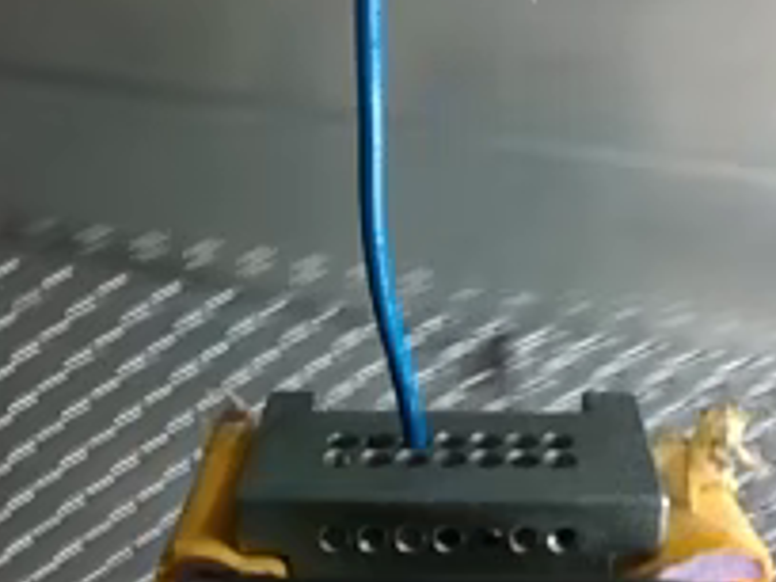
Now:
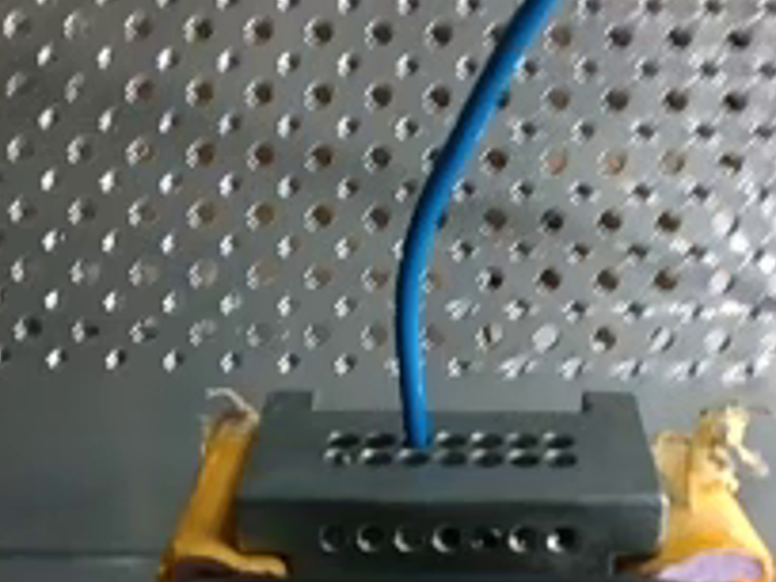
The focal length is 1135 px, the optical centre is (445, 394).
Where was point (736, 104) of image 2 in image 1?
out of view
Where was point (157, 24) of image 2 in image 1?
out of view
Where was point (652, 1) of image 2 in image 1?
out of view
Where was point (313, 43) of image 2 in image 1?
out of view
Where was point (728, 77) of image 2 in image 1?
out of view
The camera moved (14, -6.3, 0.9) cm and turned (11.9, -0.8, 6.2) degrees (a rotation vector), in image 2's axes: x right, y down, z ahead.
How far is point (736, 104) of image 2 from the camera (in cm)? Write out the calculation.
In image 1: out of view, so can't triangulate
Depth ~ 39.2 cm
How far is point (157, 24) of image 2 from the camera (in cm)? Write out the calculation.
In image 1: out of view, so can't triangulate
Depth ~ 38.2 cm
